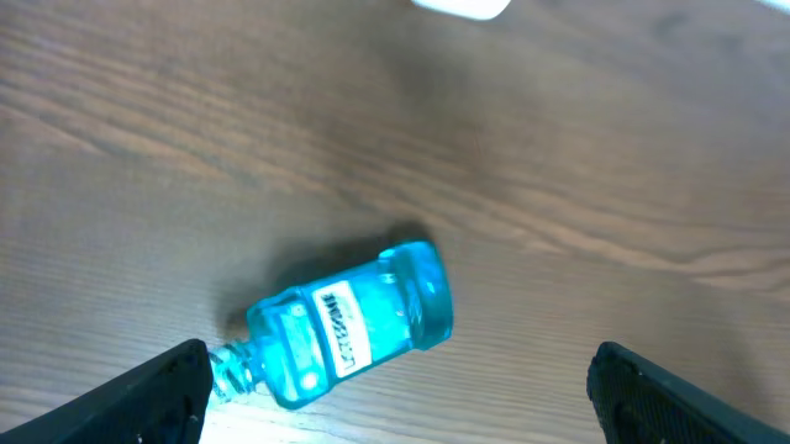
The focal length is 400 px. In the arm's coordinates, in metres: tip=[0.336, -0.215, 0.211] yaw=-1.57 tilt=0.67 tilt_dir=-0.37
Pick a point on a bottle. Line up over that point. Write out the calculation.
Bottle: at (348, 326)
Going straight down, the gripper lands at: (323, 316)
Gap right in the image ~ 0.017 m
Gap up in the image ~ -0.007 m
Image right, in the arm's axes = (cos(yaw), sin(yaw)) = (cos(-1.57), sin(-1.57)) = (0.001, -1.000)
Image up, in the arm's axes = (-sin(yaw), cos(yaw)) = (1.000, 0.001)
Move = gap right * image right + gap up * image up = 0.017 * (0.001, -1.000) + (-0.007) * (1.000, 0.001) = (-0.007, -0.017) m
New position = tip + move = (0.336, -0.215) + (-0.007, -0.017) = (0.329, -0.232) m
Length of the move = sqrt((-0.007)**2 + (-0.017)**2) = 0.018 m
Already lined up (within 0.02 m)? 0.018 < 0.02, so yes
